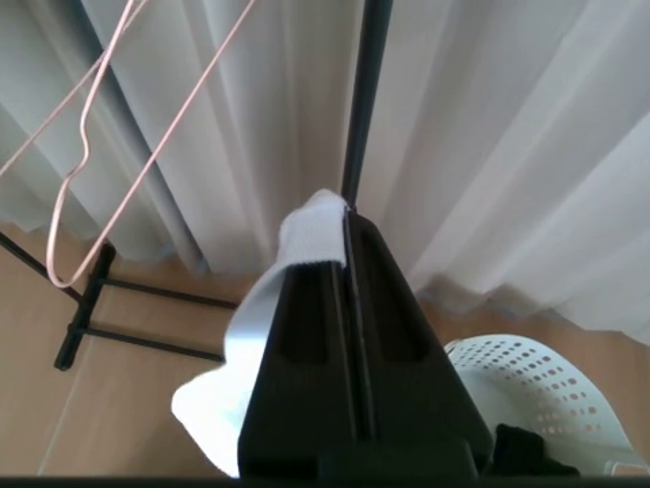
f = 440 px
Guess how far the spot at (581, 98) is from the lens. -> 0.621 m from the camera.
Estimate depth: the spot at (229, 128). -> 0.712 m.
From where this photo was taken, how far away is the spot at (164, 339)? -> It's 1.320 m away.
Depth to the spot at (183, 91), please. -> 0.725 m.
